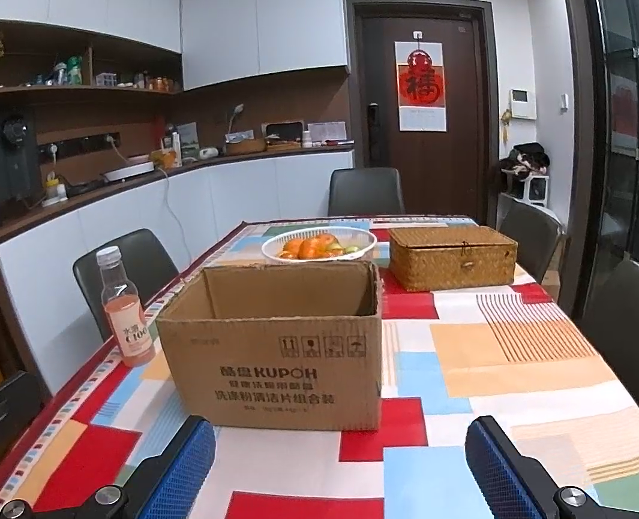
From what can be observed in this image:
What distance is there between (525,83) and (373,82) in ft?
3.47

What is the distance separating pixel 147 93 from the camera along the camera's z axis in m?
1.92

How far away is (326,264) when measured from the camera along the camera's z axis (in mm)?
468

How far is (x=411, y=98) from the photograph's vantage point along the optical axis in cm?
238.0

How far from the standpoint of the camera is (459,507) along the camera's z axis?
10.44 inches

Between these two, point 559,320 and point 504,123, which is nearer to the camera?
point 559,320

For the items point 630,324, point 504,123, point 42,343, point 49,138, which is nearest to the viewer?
point 630,324

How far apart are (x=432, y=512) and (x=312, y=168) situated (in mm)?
2058

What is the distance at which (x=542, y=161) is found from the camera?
6.519 ft

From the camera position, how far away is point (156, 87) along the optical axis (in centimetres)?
203.6

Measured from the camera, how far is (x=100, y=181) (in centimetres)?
156.4

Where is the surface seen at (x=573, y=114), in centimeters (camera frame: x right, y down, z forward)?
(136.6, -86.7, 158.2)

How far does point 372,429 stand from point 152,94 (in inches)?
90.69

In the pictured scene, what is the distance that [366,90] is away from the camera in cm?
240.1

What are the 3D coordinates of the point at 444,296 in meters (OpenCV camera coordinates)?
(0.241, 0.068, 0.684)

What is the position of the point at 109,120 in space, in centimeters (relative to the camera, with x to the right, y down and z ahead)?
(-120.7, -84.5, 179.2)

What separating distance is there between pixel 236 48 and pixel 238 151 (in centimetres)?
67.8

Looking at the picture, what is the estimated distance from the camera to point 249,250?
1086 mm

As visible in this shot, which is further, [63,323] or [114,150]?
[114,150]

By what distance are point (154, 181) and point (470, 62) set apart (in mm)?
2183

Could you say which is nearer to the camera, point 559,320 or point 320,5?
point 559,320

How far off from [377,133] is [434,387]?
7.634 ft

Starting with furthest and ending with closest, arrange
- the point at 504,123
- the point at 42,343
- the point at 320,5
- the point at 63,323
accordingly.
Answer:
the point at 504,123, the point at 320,5, the point at 63,323, the point at 42,343
